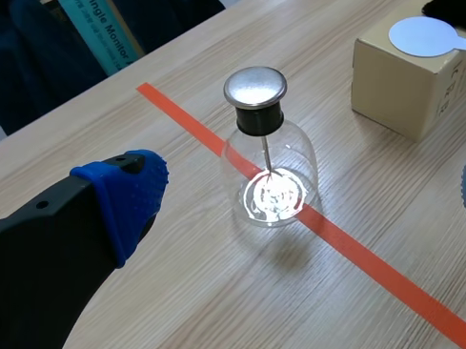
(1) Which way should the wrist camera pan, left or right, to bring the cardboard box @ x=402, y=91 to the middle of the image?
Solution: right
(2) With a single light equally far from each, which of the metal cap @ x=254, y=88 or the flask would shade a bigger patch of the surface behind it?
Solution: the flask
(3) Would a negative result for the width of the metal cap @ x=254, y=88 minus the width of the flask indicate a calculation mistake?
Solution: no
